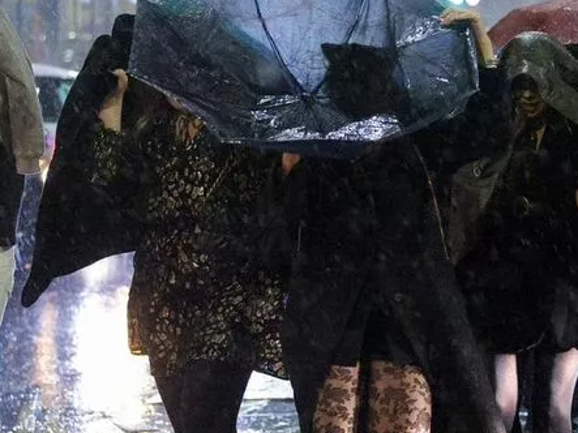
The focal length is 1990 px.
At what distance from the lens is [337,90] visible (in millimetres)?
6001

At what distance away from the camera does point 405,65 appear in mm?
6028

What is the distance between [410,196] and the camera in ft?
19.8

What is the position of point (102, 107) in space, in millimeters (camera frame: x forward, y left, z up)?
(6621, 617, 361)

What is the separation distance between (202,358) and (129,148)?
74 centimetres

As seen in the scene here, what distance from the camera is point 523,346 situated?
7035 millimetres

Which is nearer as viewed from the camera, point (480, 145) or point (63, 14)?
point (480, 145)

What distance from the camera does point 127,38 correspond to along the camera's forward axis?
21.9ft

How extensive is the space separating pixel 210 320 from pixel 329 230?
57cm

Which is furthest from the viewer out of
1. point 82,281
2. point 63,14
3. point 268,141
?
point 63,14

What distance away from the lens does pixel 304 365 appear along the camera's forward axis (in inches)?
238

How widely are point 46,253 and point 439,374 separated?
1.47 meters

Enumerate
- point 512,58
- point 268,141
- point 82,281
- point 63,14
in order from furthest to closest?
point 63,14
point 82,281
point 512,58
point 268,141

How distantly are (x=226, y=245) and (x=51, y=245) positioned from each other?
2.25 feet

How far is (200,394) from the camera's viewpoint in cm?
641

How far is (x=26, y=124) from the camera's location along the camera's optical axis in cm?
713

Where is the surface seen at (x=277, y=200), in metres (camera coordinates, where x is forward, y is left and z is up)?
(6.17, 0.04, 0.05)

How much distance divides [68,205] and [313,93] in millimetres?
1067

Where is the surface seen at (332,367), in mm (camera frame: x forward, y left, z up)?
(6065, -131, -458)

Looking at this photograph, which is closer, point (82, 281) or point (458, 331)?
point (458, 331)

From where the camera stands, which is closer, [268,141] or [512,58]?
[268,141]

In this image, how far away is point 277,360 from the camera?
6.40 meters

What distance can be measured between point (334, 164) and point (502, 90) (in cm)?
57
